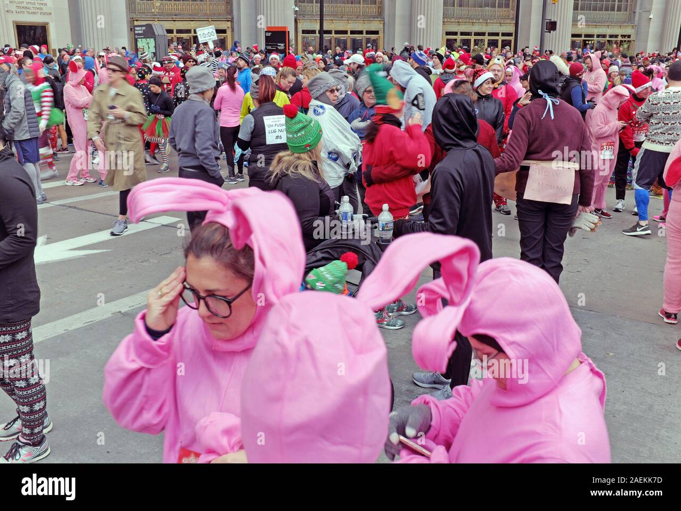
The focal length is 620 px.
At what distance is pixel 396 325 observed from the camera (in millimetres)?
5448

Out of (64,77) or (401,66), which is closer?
(401,66)

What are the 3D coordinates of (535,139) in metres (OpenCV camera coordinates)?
(1.63, -0.97, 5.18)

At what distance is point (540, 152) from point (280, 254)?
4484mm

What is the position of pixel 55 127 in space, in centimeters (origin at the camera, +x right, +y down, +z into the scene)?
(-626, -281, 1365)

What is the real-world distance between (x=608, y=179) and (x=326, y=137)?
185 inches

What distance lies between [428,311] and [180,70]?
16752 mm

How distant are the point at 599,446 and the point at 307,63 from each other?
1045 centimetres

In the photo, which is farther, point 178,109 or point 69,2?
point 69,2

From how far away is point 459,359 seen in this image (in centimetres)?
402

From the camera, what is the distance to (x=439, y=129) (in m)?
4.13

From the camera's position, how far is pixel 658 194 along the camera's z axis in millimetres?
10379

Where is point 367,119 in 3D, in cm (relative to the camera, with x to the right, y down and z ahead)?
(35, -177, 810)

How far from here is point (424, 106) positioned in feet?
22.8

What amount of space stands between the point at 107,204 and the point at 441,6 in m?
32.8

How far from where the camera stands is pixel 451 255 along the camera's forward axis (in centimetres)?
122

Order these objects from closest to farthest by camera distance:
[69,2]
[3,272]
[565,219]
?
[3,272], [565,219], [69,2]

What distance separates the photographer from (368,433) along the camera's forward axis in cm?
107

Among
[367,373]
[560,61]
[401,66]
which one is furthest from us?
[560,61]

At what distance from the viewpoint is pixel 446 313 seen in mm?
1385

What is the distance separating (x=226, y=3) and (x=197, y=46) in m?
9.84

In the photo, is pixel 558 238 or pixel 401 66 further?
pixel 401 66

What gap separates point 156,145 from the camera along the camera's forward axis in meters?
13.5
